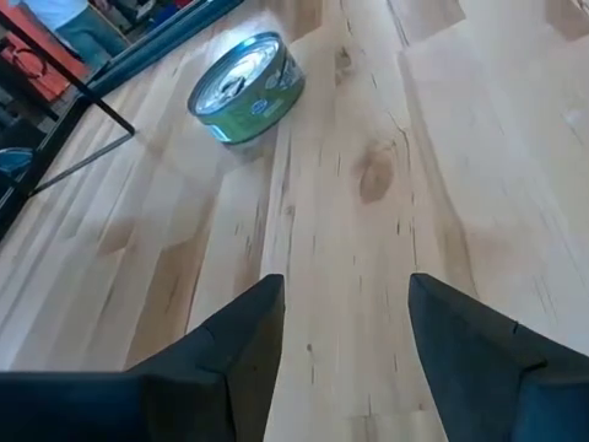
Operator: Which one is closer to the lens, the point at 536,262 or the table at pixel 509,184, in this image?
Robot: The point at 536,262
Operator: Which one is closer to the lens, the point at 425,333 or the point at 533,174, in this image?
Robot: The point at 425,333
Operator: Which one is closer to the lens, the point at 552,281 or the point at 461,25, in this image?
Robot: The point at 552,281
Operator: Which one is closer to the lens, the point at 254,244 or the point at 493,246, in this image?
Robot: The point at 493,246
Operator: Determine the distance from the point at 493,246 to the table at pixel 509,184. (Unit: metres) A rough figure will do.
Robot: Approximately 0.03 m
Operator: Any idea how far the point at 536,262 is from the point at 254,244 in metres? A rough figure will do.
Robot: Approximately 0.13 m
